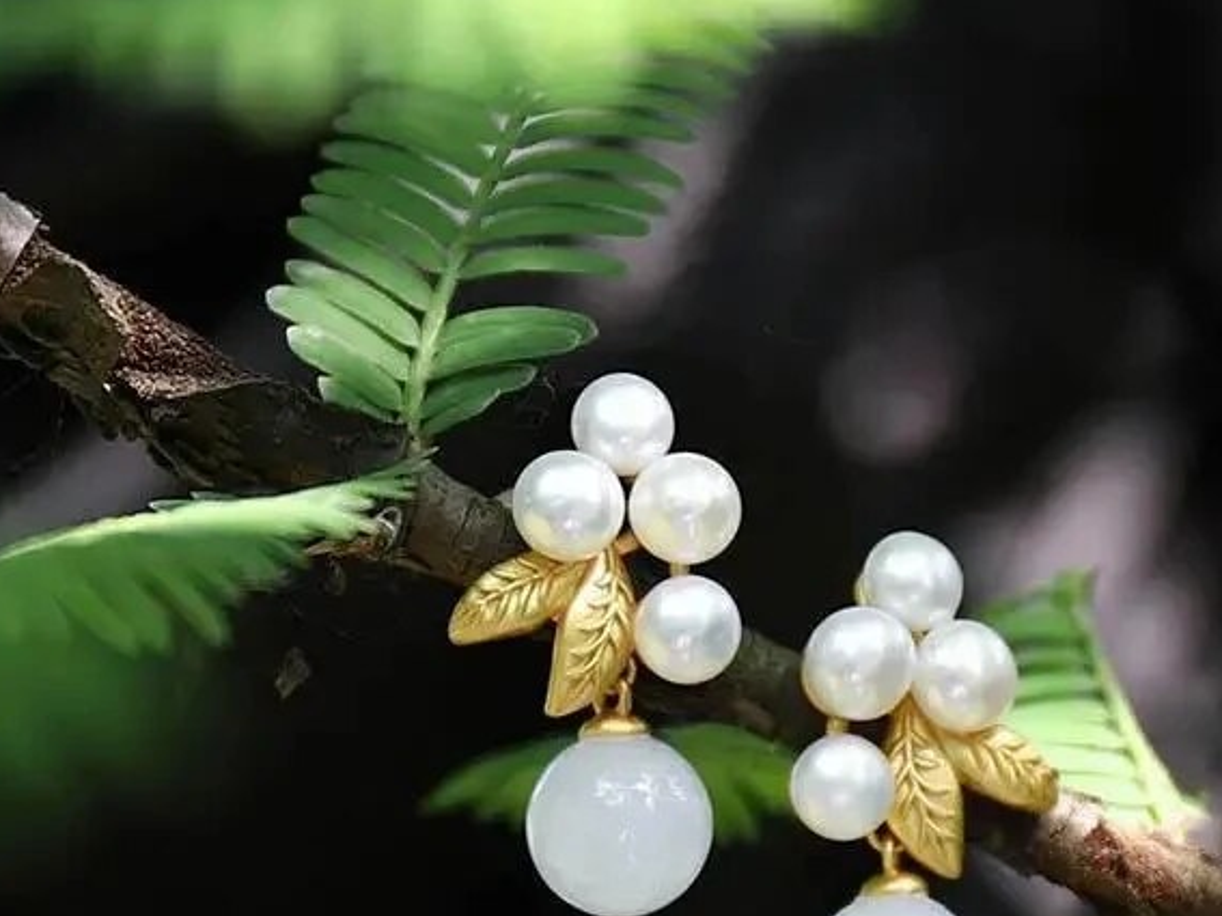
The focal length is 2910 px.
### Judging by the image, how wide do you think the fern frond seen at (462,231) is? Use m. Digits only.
0.017

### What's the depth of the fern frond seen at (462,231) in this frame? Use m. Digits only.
0.152

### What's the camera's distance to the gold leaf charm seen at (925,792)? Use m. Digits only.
0.156

